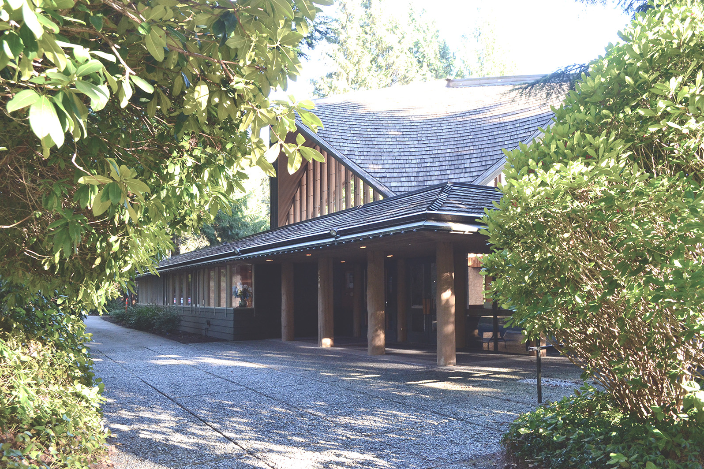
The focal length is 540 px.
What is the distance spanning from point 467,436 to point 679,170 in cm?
353

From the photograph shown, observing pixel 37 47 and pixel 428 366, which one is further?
pixel 428 366

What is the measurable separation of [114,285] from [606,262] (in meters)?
4.62

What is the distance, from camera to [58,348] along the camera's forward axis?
5453mm

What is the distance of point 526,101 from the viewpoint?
17630 millimetres

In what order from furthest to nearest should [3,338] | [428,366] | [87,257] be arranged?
[428,366] > [3,338] > [87,257]

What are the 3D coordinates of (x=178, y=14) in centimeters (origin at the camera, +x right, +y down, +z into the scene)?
(-100, -127, 313)

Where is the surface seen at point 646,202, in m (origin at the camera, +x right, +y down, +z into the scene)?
(2.01, -0.22, 3.72)

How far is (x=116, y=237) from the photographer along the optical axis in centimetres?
338

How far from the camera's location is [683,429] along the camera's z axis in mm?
3885

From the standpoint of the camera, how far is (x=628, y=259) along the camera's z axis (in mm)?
3660

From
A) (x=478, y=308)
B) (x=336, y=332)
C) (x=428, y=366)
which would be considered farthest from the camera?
(x=336, y=332)

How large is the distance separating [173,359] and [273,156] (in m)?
12.4

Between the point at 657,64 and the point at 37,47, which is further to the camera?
the point at 657,64

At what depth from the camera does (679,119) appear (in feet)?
13.2

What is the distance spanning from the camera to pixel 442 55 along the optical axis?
170ft

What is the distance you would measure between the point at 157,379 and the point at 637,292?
948 centimetres

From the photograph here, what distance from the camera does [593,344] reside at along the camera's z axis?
14.6ft

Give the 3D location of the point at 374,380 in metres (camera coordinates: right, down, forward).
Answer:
(0.42, 2.72, 10.17)

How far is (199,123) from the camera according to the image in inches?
133

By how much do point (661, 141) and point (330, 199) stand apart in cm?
1438

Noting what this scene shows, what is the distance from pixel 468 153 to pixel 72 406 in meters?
13.0
